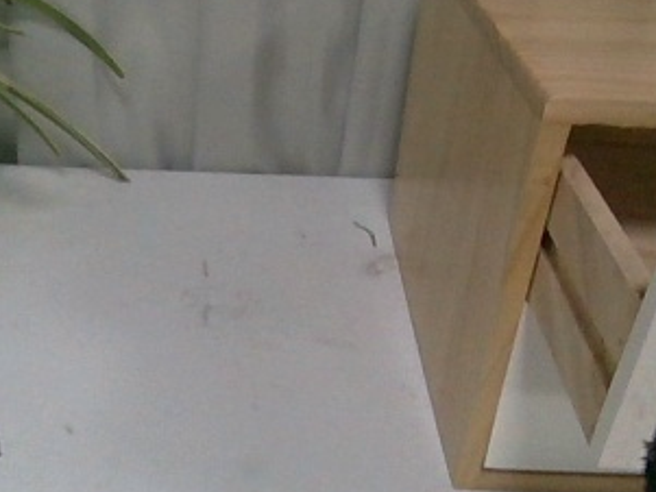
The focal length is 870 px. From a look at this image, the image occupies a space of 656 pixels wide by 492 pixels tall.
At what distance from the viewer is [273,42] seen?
639 millimetres

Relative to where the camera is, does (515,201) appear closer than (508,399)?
Yes

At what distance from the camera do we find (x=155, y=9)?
62.3cm

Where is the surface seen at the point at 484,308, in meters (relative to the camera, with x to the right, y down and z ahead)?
(0.070, 0.028, 0.405)

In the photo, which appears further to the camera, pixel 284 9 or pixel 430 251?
pixel 284 9

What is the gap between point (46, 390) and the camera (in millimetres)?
473

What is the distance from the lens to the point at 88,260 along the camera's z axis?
1.910 ft

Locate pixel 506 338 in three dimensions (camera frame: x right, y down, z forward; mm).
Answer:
(77, 40, 394)

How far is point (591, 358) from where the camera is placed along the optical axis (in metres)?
0.311

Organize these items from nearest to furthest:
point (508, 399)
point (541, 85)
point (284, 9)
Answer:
1. point (541, 85)
2. point (508, 399)
3. point (284, 9)

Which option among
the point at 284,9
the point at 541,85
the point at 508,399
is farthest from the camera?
the point at 284,9

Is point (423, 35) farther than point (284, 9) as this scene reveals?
No

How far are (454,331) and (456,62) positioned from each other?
143mm

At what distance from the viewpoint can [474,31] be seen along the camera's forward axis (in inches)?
17.34

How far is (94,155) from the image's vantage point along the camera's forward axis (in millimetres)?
684

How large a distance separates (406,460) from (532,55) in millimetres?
214

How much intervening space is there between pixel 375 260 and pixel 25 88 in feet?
0.966

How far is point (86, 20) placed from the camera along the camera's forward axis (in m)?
0.620

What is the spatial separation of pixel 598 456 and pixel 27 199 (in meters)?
0.477

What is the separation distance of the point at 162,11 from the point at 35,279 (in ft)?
0.712

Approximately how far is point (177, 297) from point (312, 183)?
0.188 m

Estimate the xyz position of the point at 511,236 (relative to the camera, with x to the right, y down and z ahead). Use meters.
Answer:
(0.074, -0.004, 0.370)

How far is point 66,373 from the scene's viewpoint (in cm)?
48.7
